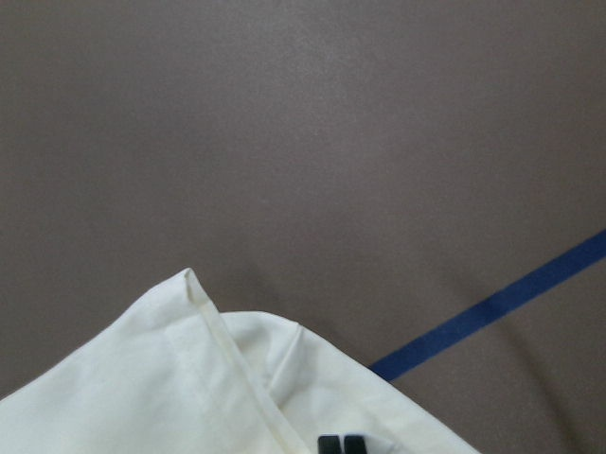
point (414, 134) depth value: 20 cm.
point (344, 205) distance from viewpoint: 20 cm.
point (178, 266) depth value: 20 cm.
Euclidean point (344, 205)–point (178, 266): 8 cm.
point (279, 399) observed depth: 18 cm.
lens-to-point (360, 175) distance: 20 cm.
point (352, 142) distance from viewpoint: 20 cm.
